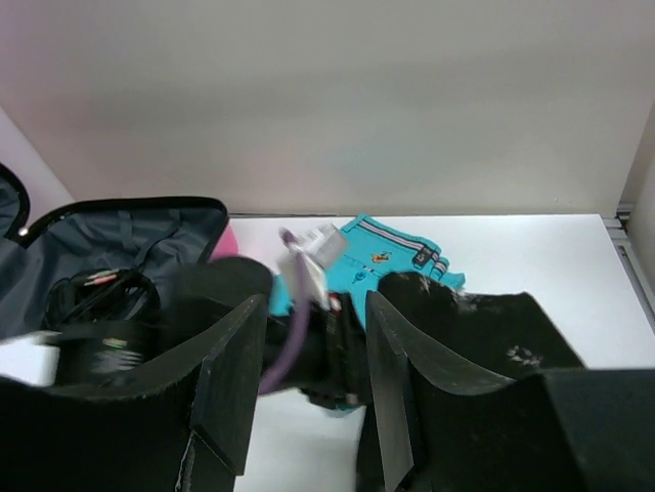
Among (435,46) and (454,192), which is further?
(454,192)

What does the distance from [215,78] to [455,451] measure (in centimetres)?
76.1

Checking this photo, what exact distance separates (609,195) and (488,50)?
0.33m

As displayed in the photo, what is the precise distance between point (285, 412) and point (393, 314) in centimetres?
45.8

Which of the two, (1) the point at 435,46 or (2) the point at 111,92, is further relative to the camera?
(2) the point at 111,92

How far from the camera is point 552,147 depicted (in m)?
0.66

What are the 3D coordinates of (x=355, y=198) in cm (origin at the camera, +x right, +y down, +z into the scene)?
(5.2, -10.1, 80.4)

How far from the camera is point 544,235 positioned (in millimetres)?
682

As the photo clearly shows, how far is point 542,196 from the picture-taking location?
0.72m

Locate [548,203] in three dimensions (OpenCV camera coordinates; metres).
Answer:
(0.394, -0.082, 0.724)

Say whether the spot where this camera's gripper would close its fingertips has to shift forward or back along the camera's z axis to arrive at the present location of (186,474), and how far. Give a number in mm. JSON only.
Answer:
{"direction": "back", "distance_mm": 77}

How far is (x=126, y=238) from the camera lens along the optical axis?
0.78 metres

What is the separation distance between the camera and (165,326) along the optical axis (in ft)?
0.83

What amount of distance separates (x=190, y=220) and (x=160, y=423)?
2.463ft

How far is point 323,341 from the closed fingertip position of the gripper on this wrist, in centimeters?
18.9

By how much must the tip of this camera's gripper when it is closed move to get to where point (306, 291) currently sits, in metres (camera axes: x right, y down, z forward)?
(-0.014, 0.016, 0.191)

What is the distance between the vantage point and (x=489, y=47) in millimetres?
594

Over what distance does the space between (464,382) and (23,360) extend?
11.19 inches

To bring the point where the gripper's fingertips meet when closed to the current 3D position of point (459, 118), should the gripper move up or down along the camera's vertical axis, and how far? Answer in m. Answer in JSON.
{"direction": "up", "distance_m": 0.235}

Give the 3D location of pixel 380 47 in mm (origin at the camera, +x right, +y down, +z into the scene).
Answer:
(79, -313, 625)

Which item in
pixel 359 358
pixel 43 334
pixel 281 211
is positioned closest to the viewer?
pixel 43 334

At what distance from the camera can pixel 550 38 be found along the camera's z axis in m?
0.57

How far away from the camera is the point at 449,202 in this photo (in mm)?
765

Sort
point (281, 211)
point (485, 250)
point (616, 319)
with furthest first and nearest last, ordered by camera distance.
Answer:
point (281, 211) → point (485, 250) → point (616, 319)

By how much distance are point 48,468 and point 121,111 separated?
88.7 centimetres

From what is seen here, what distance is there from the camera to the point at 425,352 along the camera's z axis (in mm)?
90

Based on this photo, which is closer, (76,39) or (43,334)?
(43,334)
